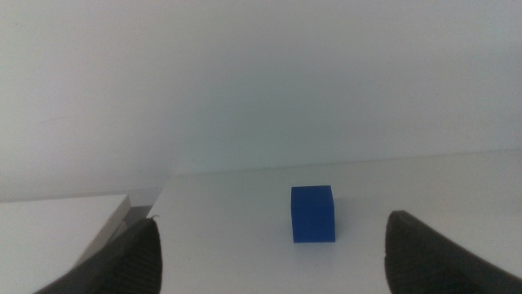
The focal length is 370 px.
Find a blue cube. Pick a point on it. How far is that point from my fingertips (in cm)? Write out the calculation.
Where the fingertips would meet: pixel (273, 243), depth ≈ 11.9 cm
Blue cube: pixel (312, 199), depth ≈ 44.2 cm
Ahead = object depth - fingertip depth = 44.2 - 11.9 = 32.3 cm
Right of the fingertips ≈ 5.8 cm
Down from the fingertips ≈ 3.2 cm
Straight-line distance = √(ahead² + right² + down²) = √(32.3² + 5.8² + 3.2²) = 33.0 cm
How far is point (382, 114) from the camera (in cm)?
60.4
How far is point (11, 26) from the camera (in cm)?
57.2
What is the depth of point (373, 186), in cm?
55.9
